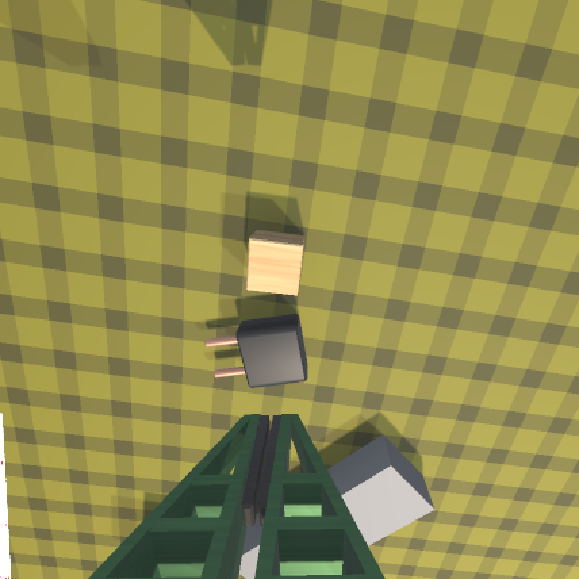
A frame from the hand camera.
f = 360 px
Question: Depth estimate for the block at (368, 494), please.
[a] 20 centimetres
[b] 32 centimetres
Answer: a

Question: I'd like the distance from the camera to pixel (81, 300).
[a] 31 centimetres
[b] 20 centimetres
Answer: b

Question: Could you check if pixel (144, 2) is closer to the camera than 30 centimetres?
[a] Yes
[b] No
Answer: a

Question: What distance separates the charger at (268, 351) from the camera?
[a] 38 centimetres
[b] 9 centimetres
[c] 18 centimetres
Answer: c

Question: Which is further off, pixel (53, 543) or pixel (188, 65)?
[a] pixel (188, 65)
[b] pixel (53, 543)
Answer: b

